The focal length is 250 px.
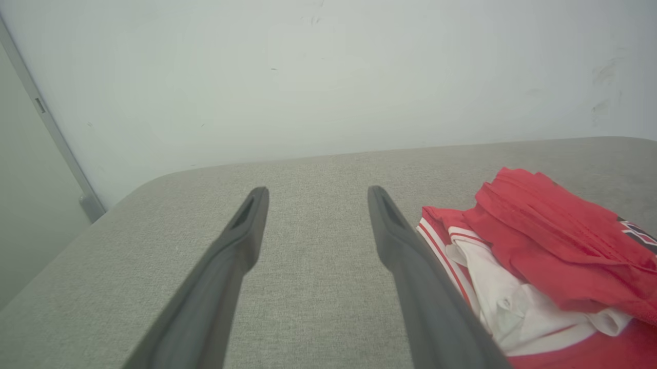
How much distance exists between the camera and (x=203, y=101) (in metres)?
0.624

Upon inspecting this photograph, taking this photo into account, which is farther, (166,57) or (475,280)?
(166,57)

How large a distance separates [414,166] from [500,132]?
0.419m

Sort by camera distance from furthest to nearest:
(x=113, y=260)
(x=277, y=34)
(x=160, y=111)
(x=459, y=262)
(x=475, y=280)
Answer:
1. (x=160, y=111)
2. (x=277, y=34)
3. (x=113, y=260)
4. (x=459, y=262)
5. (x=475, y=280)

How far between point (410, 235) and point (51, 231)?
3.134 ft

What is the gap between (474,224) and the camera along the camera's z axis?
235 millimetres

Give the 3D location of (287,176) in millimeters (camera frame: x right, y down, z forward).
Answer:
(-70, 1, 435)

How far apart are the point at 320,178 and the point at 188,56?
17.79 inches

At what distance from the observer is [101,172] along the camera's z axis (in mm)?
722

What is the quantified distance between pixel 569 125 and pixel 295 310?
862mm

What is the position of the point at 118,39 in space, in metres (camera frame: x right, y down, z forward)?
(-0.485, -0.315, 0.553)

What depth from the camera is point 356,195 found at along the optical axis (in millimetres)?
357

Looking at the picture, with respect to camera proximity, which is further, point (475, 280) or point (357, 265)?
point (357, 265)

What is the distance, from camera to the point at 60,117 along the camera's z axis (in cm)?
63.9

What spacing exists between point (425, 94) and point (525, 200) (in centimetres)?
47.7

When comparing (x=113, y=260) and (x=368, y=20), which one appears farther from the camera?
(x=368, y=20)

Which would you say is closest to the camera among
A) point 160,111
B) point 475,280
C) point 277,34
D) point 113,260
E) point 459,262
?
point 475,280

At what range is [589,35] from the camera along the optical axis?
1.828 feet

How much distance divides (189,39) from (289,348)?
0.643 meters

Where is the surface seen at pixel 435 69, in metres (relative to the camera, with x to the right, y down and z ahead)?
(0.255, -0.255, 0.595)

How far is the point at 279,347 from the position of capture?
0.195 m

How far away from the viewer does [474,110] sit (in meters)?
0.643

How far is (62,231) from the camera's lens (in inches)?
25.86
